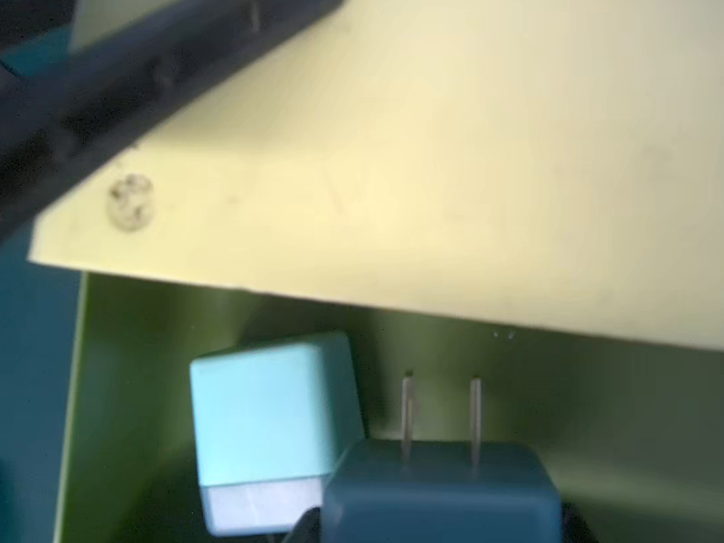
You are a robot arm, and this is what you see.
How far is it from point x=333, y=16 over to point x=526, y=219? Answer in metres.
Just about 0.048 m.

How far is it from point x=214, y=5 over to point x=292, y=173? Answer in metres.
Just about 0.024 m.

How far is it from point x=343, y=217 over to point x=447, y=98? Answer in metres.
Just about 0.027 m.

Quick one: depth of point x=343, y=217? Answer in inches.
The depth is 3.0 in.

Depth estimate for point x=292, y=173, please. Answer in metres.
0.080 m, roughly.

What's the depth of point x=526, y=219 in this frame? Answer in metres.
Maybe 0.075 m.

